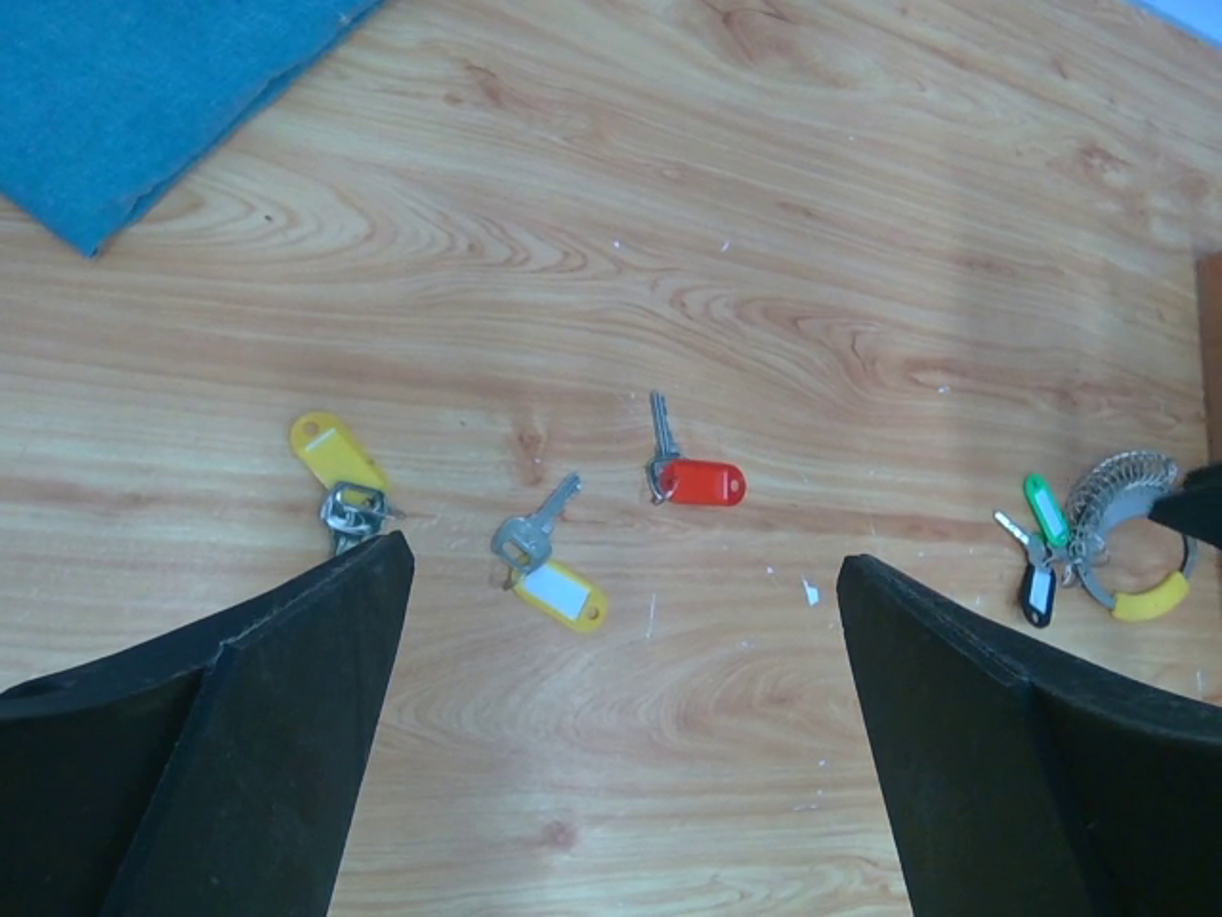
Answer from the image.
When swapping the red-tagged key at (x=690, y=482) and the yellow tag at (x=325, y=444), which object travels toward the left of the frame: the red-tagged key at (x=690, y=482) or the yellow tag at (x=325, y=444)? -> the red-tagged key
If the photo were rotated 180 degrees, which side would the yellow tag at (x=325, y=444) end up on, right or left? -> right
